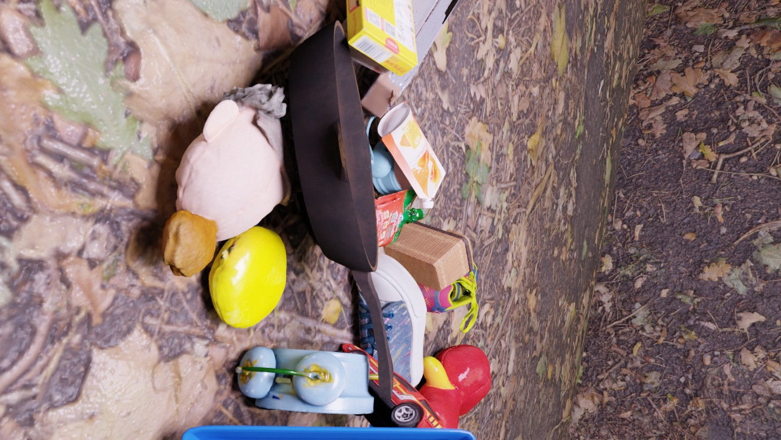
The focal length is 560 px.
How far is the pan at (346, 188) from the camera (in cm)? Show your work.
Opposite edges: (329, 23), (381, 398)
Physical span parallel to the image plane ≈ 35.8 cm
Apparent span = √((381 − 329)² + (398 − 23)²) = 379 px
Depth = focal length × physical span ÷ apparent span = 560 × 35.8 ÷ 379 = 52.9 cm
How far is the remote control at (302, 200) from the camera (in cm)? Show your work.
Opposite edges: (292, 144), (316, 244)
Physical span parallel to the image plane ≈ 10.9 cm
Apparent span = √((316 − 292)² + (244 − 144)²) = 103 px
Depth = focal length × physical span ÷ apparent span = 560 × 10.9 ÷ 103 = 59.3 cm
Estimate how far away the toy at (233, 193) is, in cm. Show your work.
Opposite edges: (282, 88), (167, 264)
Physical span parallel to the image plane ≈ 16.8 cm
Apparent span = √((282 − 167)² + (264 − 88)²) = 210 px
Depth = focal length × physical span ÷ apparent span = 560 × 16.8 ÷ 210 = 44.8 cm
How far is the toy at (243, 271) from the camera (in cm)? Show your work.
Opposite edges: (248, 229), (248, 328)
Physical span parallel to the image plane ≈ 8.9 cm
Apparent span = 328 − 229 = 99 px
Depth = focal length × physical span ÷ apparent span = 560 × 8.9 ÷ 99 = 50.3 cm
